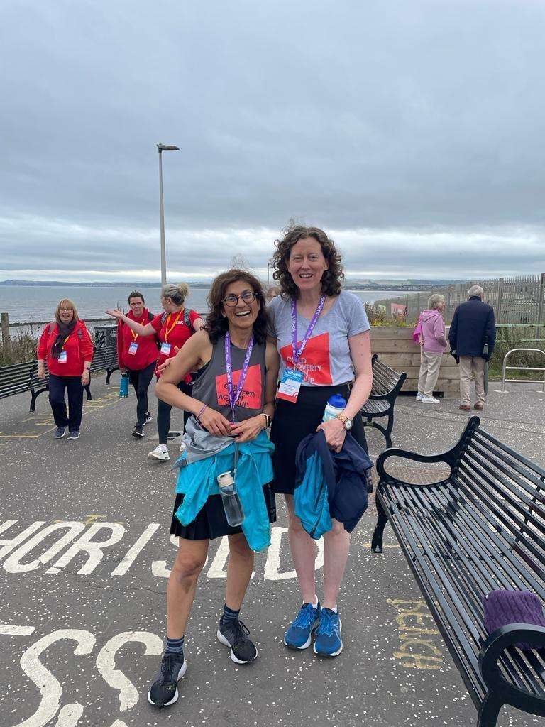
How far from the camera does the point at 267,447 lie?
2.21 meters

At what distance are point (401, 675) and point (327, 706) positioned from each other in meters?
0.39

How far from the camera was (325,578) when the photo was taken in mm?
2410

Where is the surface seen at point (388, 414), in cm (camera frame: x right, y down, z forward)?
(124, 55, 513)

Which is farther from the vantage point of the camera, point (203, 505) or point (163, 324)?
point (163, 324)

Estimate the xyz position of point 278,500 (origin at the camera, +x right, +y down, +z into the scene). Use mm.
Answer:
(53, 1195, 4172)

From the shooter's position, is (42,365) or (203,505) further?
(42,365)

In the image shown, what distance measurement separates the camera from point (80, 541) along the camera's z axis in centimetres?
332

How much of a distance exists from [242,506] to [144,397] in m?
4.03

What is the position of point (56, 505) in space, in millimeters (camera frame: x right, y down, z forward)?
(-1750, 1152, 3881)

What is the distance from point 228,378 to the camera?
2143mm

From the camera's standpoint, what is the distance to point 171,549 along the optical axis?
3.22m

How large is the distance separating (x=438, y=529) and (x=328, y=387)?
106 centimetres

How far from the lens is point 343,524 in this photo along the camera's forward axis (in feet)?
7.61

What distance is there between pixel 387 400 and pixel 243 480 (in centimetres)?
334

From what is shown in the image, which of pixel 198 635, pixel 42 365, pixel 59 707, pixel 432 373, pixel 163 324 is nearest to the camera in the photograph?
pixel 59 707

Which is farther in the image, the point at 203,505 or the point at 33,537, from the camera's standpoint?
the point at 33,537

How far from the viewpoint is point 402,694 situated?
2.06 meters

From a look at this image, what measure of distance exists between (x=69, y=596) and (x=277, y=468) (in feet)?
4.81

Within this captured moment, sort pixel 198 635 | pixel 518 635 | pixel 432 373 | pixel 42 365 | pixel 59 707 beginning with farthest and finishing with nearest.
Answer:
1. pixel 432 373
2. pixel 42 365
3. pixel 198 635
4. pixel 59 707
5. pixel 518 635

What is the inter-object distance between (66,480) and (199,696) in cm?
289

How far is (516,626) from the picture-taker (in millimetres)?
1524

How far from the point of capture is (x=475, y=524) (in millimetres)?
2623
